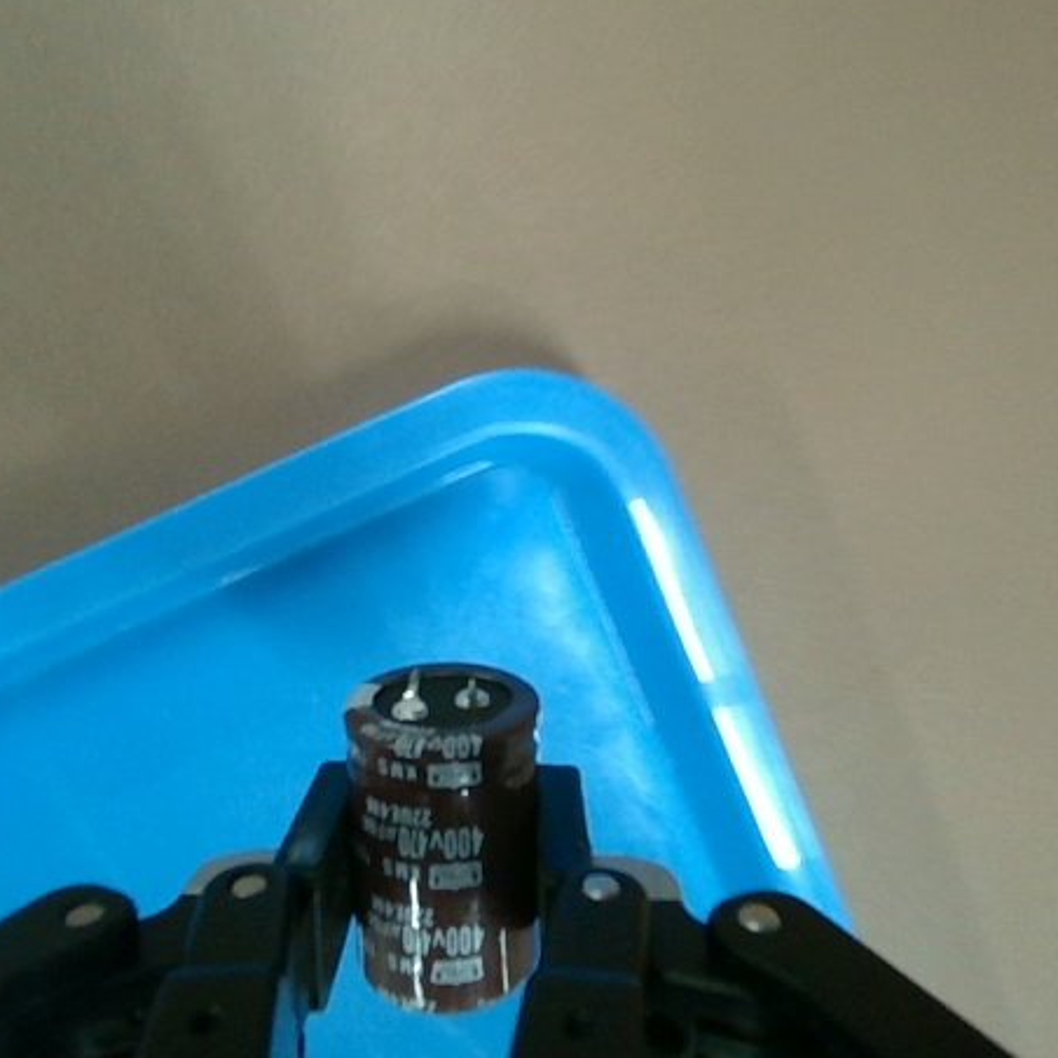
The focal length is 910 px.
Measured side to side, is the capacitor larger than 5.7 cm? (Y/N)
N
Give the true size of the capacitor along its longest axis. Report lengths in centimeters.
5.1 cm
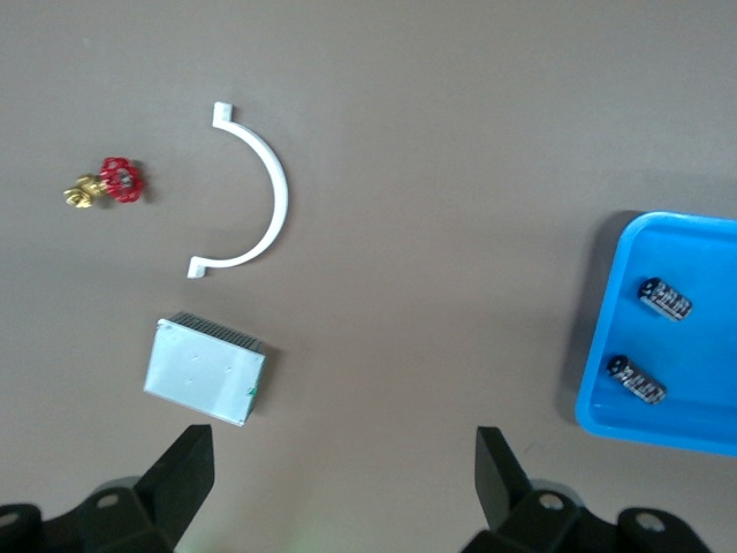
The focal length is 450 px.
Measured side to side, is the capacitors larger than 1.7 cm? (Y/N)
Y
